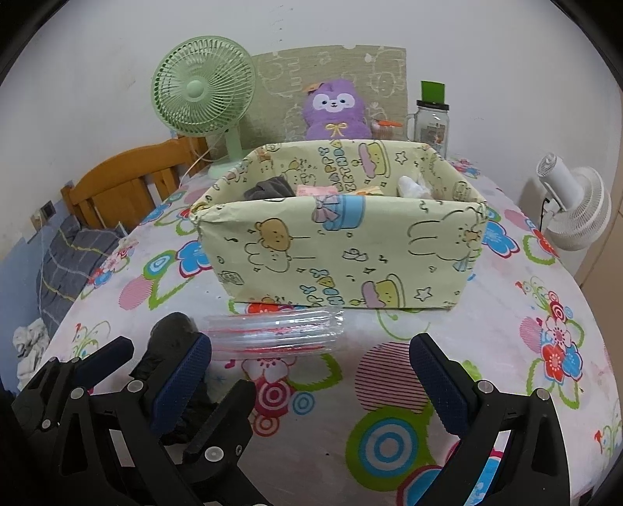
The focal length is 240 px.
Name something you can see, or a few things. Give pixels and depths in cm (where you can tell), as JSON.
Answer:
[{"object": "black roll", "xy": [171, 331], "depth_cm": 15.9}, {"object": "dark cloth", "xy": [272, 186], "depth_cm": 20.1}, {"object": "flat clear plastic packet", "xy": [276, 331]}, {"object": "glass jar", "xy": [430, 124]}, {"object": "white fan", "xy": [576, 206]}, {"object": "yellow paper-wrapped box", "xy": [343, 253], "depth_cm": 14.7}]

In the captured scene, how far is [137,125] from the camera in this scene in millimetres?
531

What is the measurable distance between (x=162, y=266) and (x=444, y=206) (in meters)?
0.30

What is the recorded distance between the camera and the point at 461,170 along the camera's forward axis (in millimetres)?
413

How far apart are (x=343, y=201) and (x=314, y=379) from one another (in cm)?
11.6

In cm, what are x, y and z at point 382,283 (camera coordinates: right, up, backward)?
(5.0, -1.1, -16.0)

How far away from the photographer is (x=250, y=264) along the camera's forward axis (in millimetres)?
162

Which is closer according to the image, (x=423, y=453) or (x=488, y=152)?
(x=423, y=453)

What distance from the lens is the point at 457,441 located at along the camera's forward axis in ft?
0.33

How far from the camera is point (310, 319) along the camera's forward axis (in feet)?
0.53

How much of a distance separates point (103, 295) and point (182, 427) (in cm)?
25.2

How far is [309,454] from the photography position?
11.2cm

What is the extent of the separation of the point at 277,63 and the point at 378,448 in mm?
704

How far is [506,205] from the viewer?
29.9cm

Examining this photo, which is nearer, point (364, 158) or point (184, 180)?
point (364, 158)

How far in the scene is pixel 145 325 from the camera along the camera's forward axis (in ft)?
0.64

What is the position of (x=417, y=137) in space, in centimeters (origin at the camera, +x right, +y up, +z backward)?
(22.8, 27.1, -41.5)
